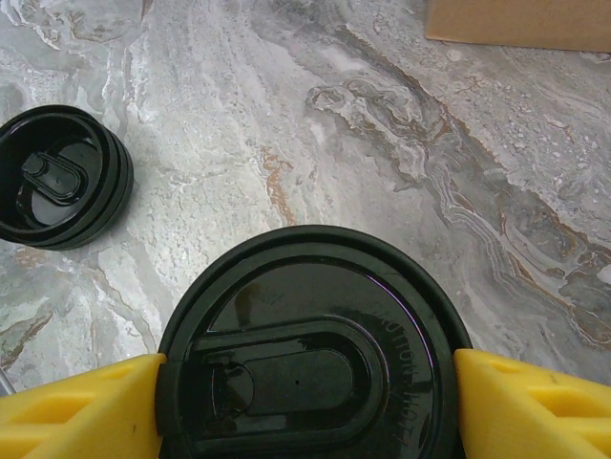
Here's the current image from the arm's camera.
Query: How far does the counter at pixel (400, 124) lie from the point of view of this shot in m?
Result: Around 0.255 m.
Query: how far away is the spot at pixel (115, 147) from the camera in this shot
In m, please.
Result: Around 0.235 m.
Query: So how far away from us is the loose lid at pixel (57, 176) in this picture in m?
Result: Around 0.241 m.
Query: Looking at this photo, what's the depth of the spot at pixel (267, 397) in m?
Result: Around 0.090 m.
